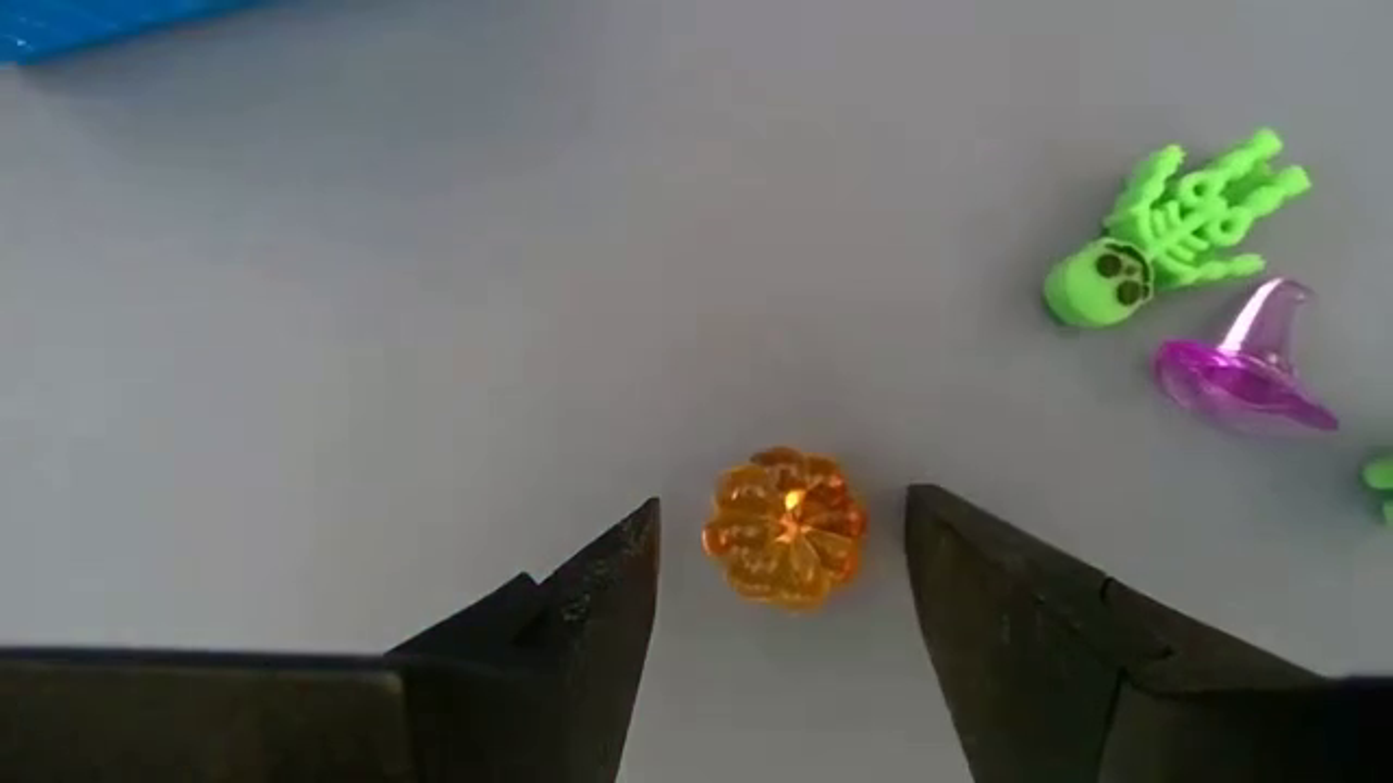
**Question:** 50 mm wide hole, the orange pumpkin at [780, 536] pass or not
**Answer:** yes

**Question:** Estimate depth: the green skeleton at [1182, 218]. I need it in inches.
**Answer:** 4 in

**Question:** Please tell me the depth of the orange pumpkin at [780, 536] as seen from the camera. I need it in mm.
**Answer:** 101 mm

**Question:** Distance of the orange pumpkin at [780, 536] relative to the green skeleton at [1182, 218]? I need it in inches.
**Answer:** 3 in

